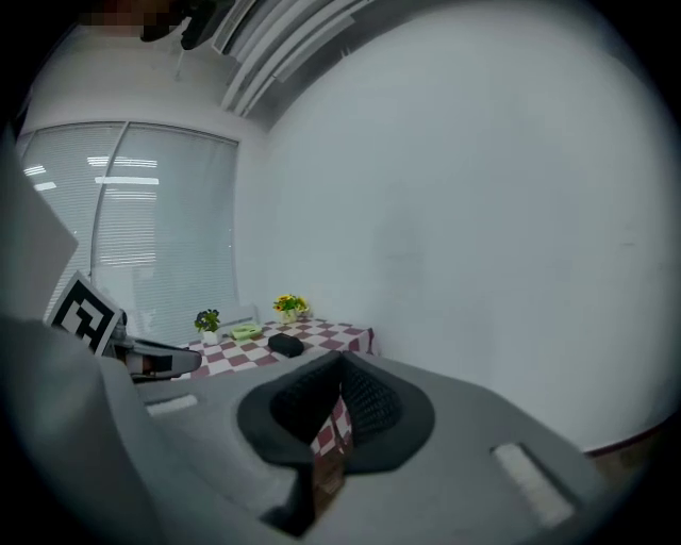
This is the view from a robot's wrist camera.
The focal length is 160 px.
depth order the spot at pixel x=309, y=191 vs the spot at pixel x=483, y=357 - farther:
the spot at pixel x=309, y=191
the spot at pixel x=197, y=229 distance from lens:
92 cm
3D distance between the spot at pixel x=332, y=345 and the spot at pixel x=483, y=357:
54 cm
sensor-to-spot at pixel x=425, y=196 distance:
51 cm
the spot at pixel x=454, y=300 observed depth:
48 cm
camera depth of the spot at pixel x=481, y=268:
42 cm
the spot at pixel x=332, y=345 camera range:
54 cm
